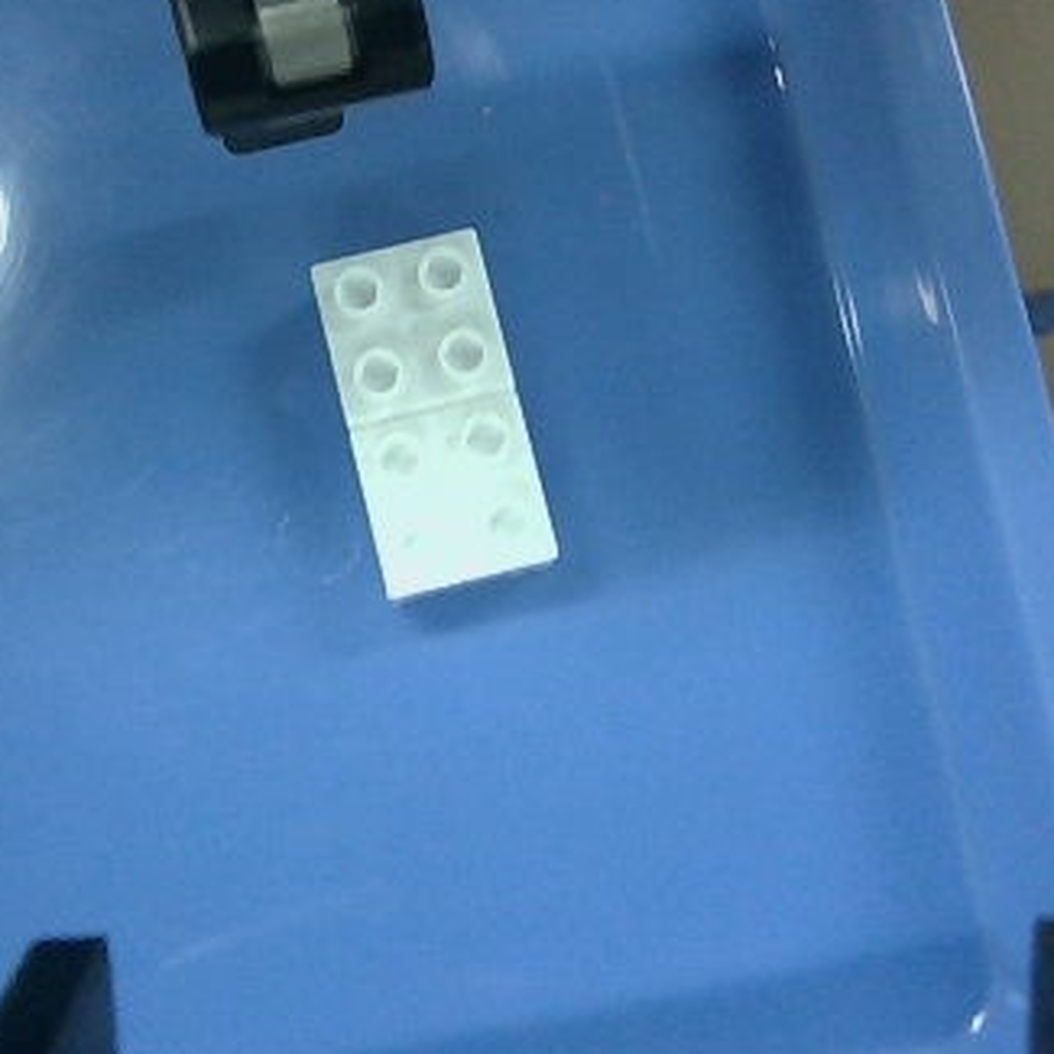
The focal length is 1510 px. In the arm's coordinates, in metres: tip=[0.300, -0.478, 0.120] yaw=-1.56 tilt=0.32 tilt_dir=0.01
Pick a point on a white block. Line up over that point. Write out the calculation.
White block: pixel (439, 442)
Spot straight below the gripper: (521, 869)
Offset right in the picture ≈ -0.013 m
Offset up in the picture ≈ 0.076 m
Picture right, in the arm's axes = (cos(yaw), sin(yaw)) = (cos(-1.56), sin(-1.56)) = (0.011, -1.000)
Picture up, in the arm's axes = (-sin(yaw), cos(yaw)) = (1.000, 0.011)
Move = offset right × picture right + offset up × picture up = -0.013 × (0.011, -1.000) + 0.076 × (1.000, 0.011) = (0.076, 0.014) m
New position = tip + move = (0.300, -0.478) + (0.076, 0.014) = (0.376, -0.464) m
Distance to move = √(0.076² + 0.014²) = 0.077 m
Lined up already (within 0.02 m)? 0.077 ≥ 0.02, so no
